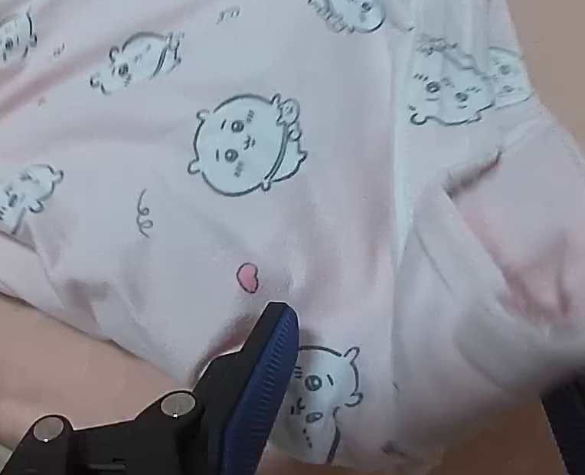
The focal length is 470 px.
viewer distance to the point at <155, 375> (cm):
16
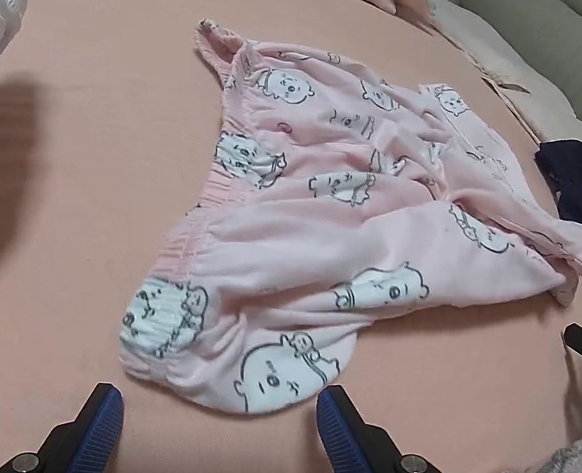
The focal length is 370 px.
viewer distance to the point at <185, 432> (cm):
10
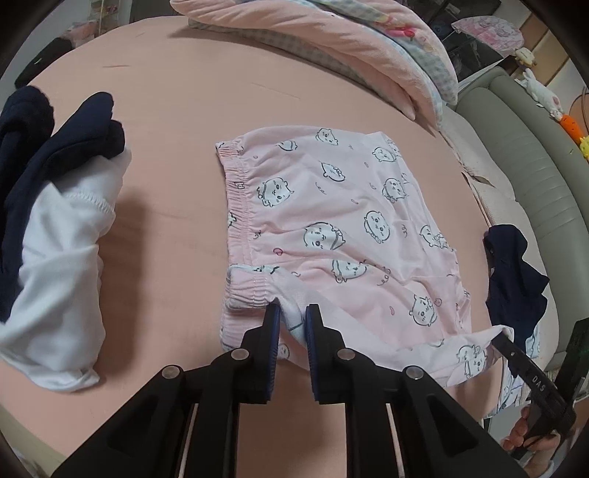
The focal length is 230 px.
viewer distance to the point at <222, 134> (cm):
24
